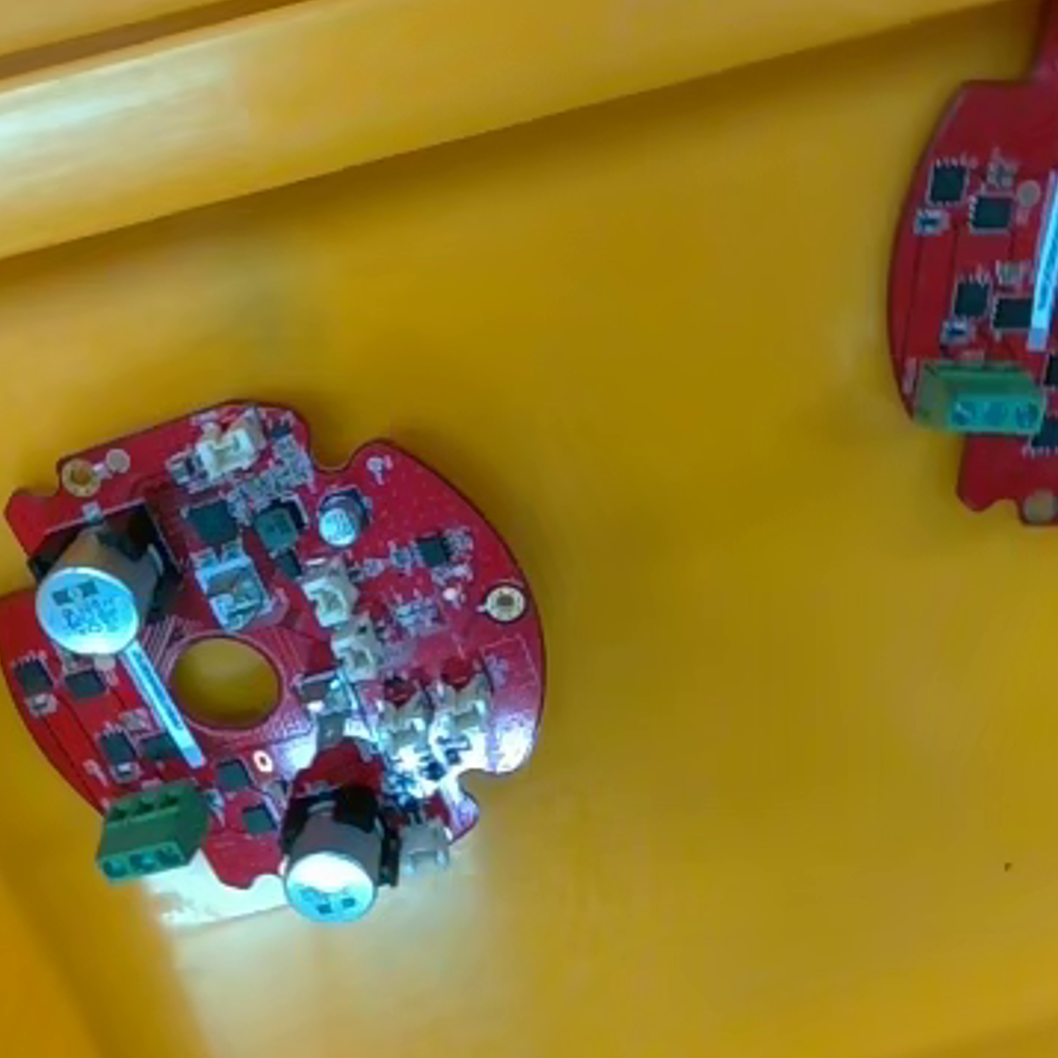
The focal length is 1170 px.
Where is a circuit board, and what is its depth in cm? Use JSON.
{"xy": [388, 628], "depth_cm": 18.9}
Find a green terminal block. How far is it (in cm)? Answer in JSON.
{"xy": [158, 831], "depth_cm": 19.7}
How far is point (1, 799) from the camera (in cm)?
21.1
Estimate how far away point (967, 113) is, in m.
0.177
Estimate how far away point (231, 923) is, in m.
0.229
